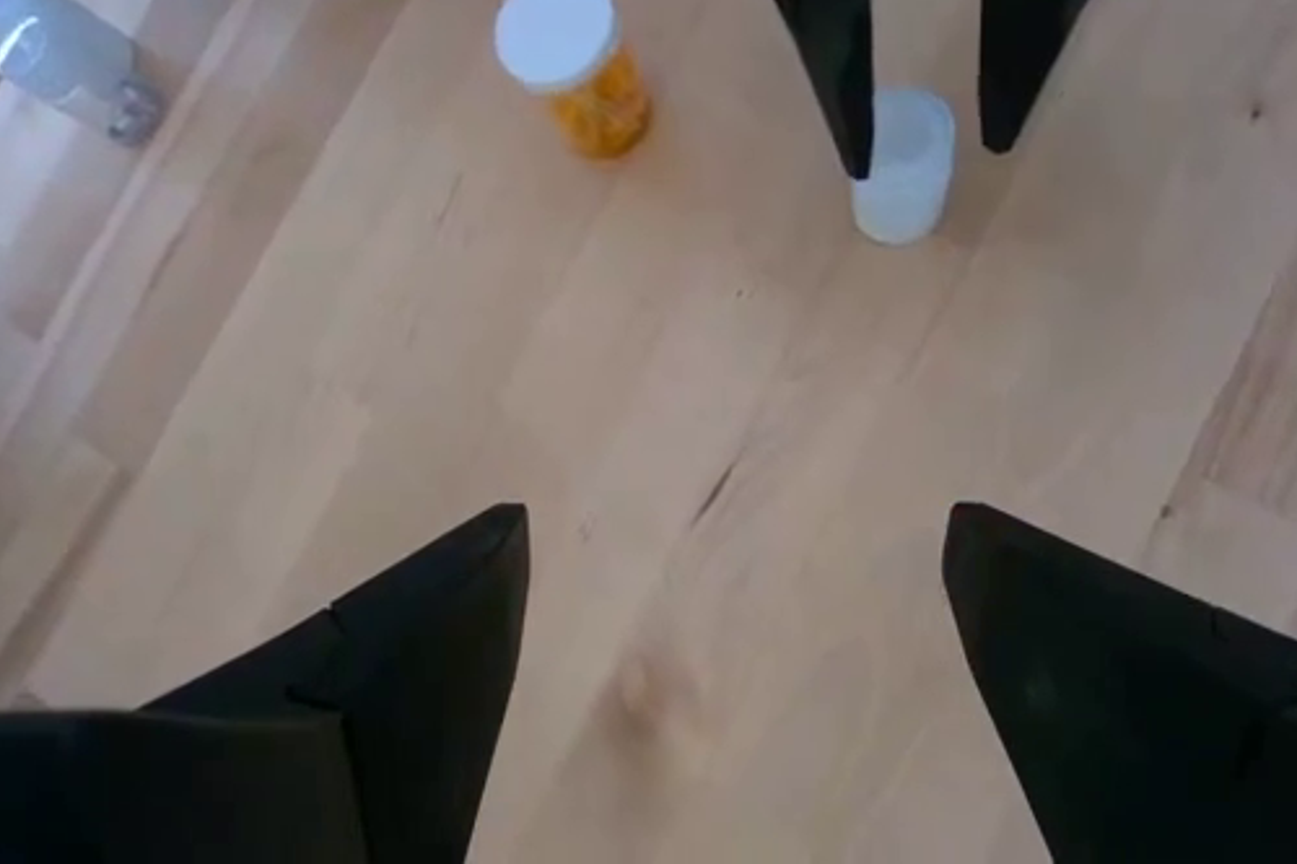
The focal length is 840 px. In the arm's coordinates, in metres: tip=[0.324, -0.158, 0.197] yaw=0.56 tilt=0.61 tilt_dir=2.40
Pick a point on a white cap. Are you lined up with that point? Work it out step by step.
White cap: at (574, 60)
Where the gripper would land if it went straight down: (789, 586)
Offset right in the image ≈ -0.064 m
Offset up in the image ≈ 0.178 m
Image right, in the arm's axes = (cos(yaw), sin(yaw)) = (cos(0.56), sin(0.56)) = (0.847, 0.531)
Image up, in the arm's axes = (-sin(yaw), cos(yaw)) = (-0.531, 0.847)
Move = offset right * image right + offset up * image up = -0.064 * (0.847, 0.531) + 0.178 * (-0.531, 0.847) = (-0.149, 0.117) m
New position = tip + move = (0.324, -0.158) + (-0.149, 0.117) = (0.175, -0.041) m
Distance to move = sqrt((-0.149)^2 + 0.117^2) = 0.189 m
Lined up (within 0.02 m)? 0.189 >= 0.02, so no
